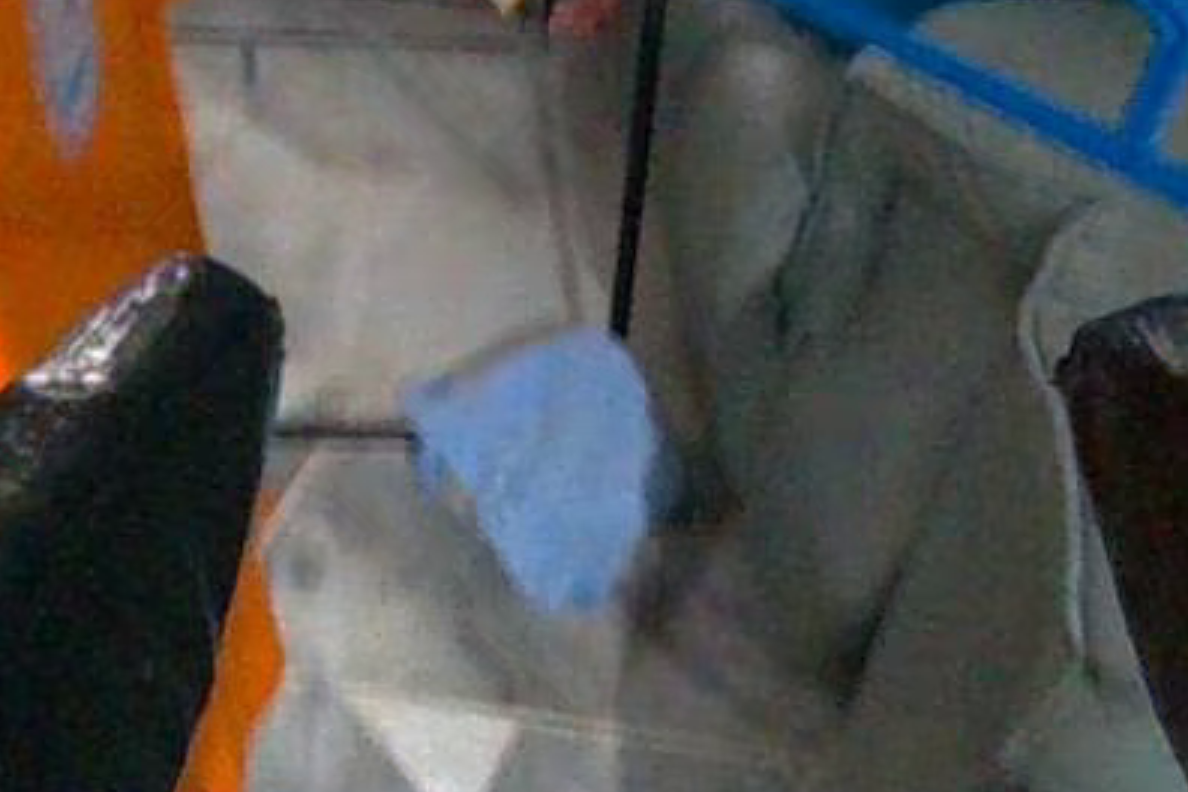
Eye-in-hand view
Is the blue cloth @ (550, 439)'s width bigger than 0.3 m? nope
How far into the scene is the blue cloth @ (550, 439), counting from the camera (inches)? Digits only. 40.7
